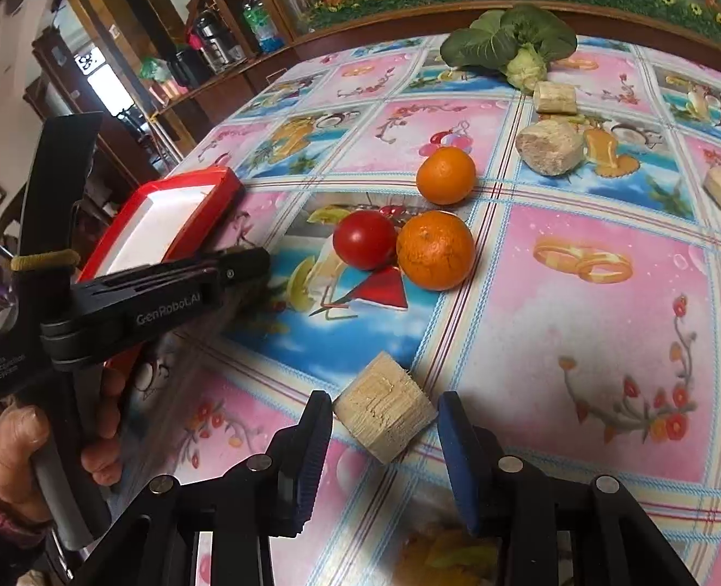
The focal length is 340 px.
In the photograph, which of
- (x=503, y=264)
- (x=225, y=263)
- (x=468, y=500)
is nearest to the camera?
(x=468, y=500)

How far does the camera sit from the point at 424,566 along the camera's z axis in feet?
0.30

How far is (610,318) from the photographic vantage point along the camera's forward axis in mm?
117

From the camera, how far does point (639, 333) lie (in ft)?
0.35

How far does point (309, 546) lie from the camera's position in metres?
0.11

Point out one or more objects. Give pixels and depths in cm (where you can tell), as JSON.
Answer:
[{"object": "tomato", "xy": [365, 239], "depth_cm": 16.1}, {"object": "red tray", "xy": [188, 211]}, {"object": "orange", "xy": [435, 250], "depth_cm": 13.5}]

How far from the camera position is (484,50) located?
0.24 meters

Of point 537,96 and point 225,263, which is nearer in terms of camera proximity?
point 225,263

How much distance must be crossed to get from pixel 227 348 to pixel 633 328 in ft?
0.69

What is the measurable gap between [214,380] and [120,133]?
12.898ft

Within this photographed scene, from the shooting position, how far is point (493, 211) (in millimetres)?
172

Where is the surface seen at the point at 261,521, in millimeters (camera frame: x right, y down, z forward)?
(-23, 50, 60)

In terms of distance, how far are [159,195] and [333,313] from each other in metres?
0.32

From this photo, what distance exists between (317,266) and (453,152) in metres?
0.10

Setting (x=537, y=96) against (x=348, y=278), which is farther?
(x=537, y=96)

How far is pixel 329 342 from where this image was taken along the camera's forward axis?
162mm

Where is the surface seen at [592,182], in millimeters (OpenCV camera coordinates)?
(140, -70, 160)

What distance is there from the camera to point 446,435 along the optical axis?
0.10 meters
